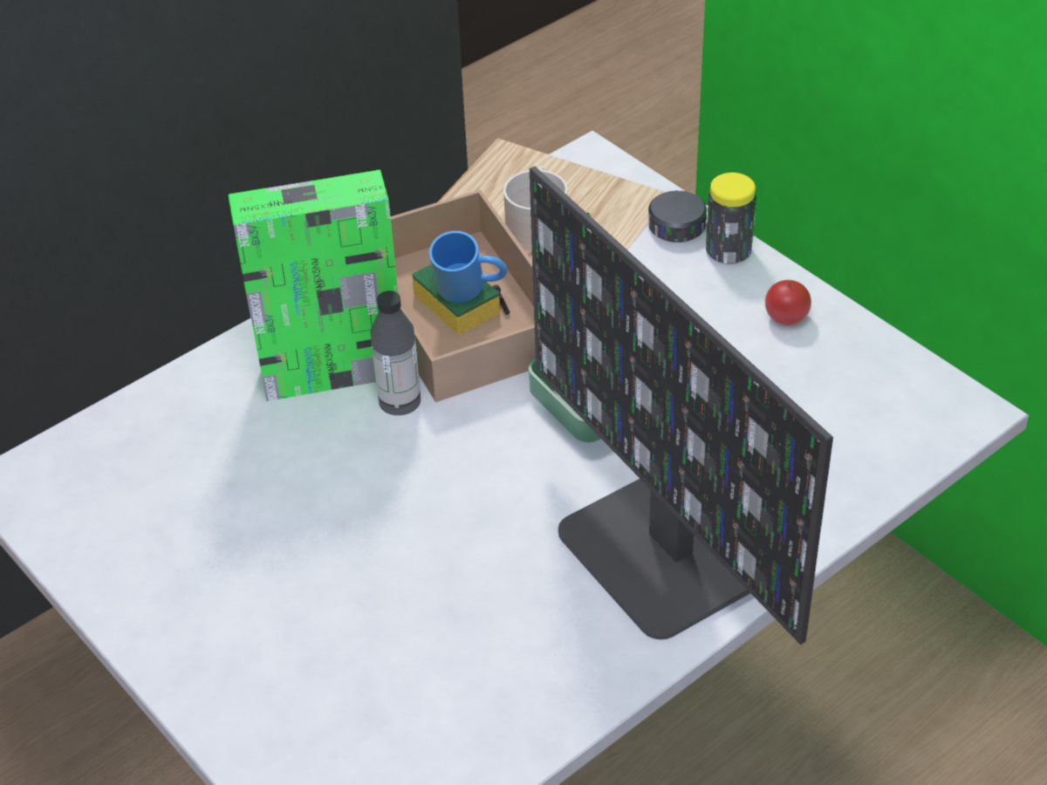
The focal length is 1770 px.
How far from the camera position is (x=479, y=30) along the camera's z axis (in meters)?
4.116

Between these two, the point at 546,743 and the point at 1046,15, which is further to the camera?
the point at 1046,15

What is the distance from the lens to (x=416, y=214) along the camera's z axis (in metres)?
2.513

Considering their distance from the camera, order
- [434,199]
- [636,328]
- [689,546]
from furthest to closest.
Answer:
[434,199]
[689,546]
[636,328]

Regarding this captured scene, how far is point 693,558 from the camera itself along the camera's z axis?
83.80 inches

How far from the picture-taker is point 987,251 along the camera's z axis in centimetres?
257.4

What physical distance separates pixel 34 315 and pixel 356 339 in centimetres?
62.7

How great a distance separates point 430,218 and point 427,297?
13.8 centimetres

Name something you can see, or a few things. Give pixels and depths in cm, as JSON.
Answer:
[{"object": "can", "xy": [677, 216], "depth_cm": 254.8}, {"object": "monitor", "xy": [674, 437], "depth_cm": 196.7}]

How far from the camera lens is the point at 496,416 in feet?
7.620

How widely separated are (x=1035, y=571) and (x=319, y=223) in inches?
53.51

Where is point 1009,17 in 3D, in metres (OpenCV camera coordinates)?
(0.638, -0.494, 2.329)

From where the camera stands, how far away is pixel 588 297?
2007 millimetres

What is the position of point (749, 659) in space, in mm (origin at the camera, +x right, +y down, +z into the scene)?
(371, 440, 2916)

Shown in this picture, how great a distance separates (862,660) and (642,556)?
91.1 cm

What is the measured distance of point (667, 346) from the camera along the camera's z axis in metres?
1.891

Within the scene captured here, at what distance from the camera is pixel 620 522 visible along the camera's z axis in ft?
7.130

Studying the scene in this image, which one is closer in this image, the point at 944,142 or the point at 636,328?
the point at 636,328
